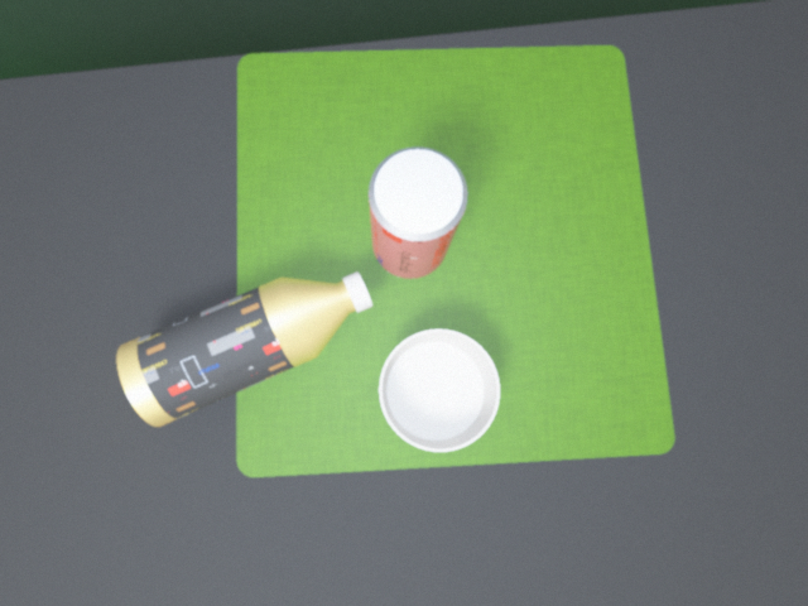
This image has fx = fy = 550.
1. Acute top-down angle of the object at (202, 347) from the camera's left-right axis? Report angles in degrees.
24
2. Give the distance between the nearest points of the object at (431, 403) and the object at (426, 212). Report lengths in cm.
5.0
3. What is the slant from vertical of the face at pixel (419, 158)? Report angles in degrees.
90
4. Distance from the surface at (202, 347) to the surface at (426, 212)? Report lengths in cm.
18.5
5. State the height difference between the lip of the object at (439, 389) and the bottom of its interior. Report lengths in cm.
3.5
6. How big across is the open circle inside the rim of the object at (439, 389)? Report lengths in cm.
8.9
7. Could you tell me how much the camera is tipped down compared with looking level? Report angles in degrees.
80
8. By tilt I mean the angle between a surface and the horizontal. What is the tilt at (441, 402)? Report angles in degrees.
0
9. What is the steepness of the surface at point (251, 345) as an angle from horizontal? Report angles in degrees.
20
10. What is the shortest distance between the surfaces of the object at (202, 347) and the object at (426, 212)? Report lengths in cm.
2.3
